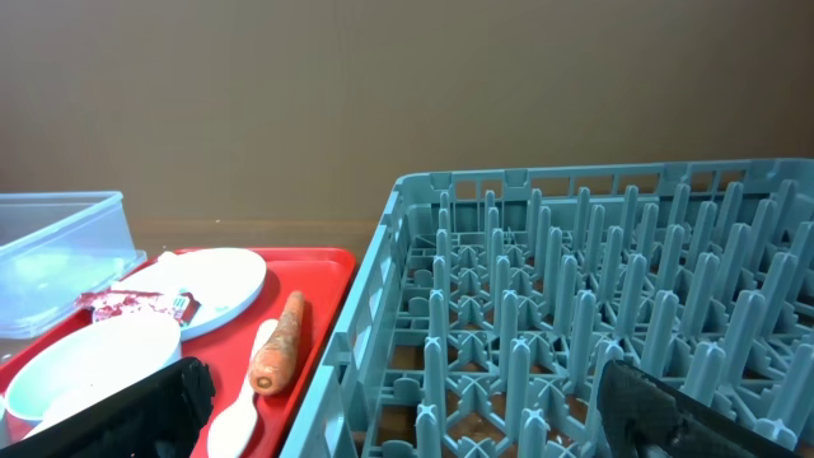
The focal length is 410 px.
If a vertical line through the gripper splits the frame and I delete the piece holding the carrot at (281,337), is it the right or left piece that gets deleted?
left
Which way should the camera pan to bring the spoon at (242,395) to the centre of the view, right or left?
left
